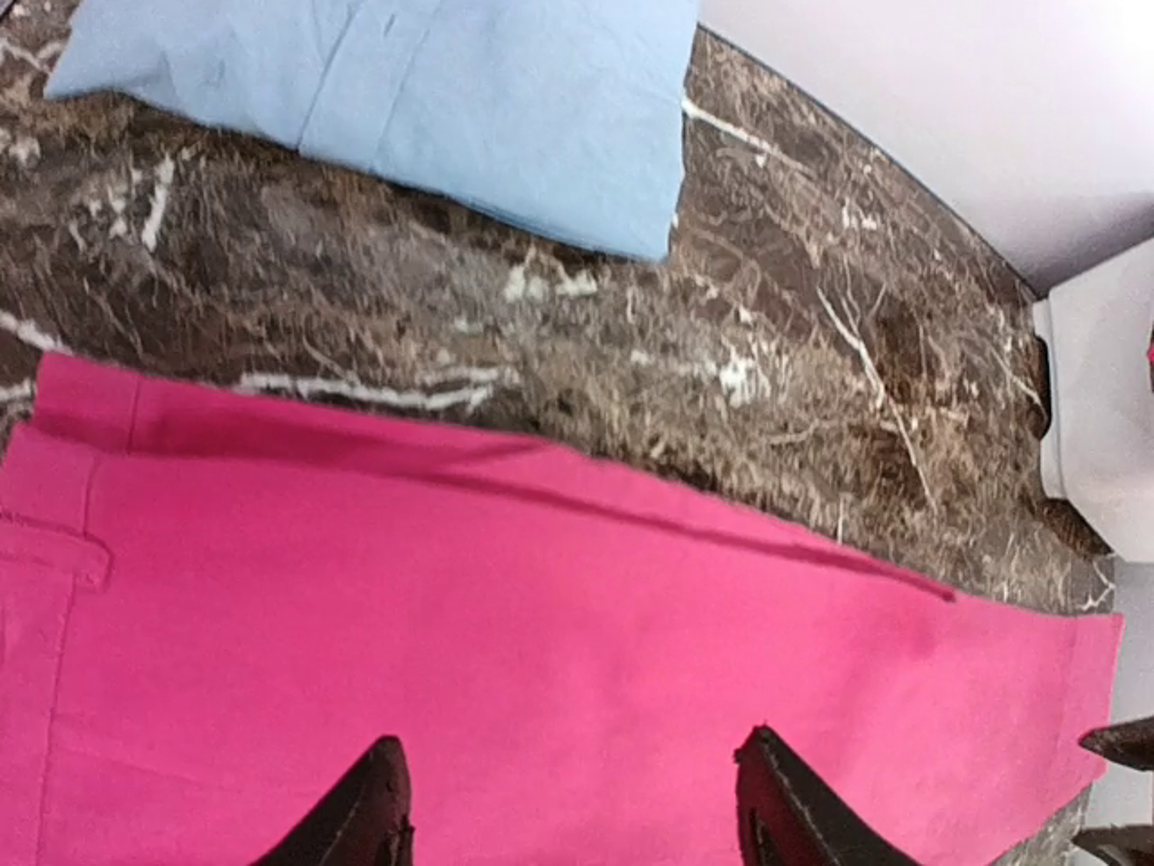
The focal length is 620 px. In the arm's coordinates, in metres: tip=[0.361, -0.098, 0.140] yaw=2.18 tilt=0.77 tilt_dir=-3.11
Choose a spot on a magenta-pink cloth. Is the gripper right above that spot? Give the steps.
Magenta-pink cloth: pixel (255, 585)
Going straight down, the gripper lands at: (414, 664)
Error right in the picture ≈ -0.053 m
Error up in the picture ≈ 0.026 m
Picture right, in the arm's axes = (cos(yaw), sin(yaw)) = (cos(2.18), sin(2.18)) = (-0.572, 0.820)
Picture up, in the arm's axes = (-sin(yaw), cos(yaw)) = (-0.820, -0.572)
Move = error right × picture right + error up × picture up = -0.053 × (-0.572, 0.820) + 0.026 × (-0.820, -0.572) = (0.009, -0.058) m
New position = tip + move = (0.361, -0.098) + (0.009, -0.058) = (0.370, -0.156) m
Distance to move = √(0.009² + (-0.058)²) = 0.059 m
Lined up (within 0.02 m)? 0.059 ≥ 0.02, so no
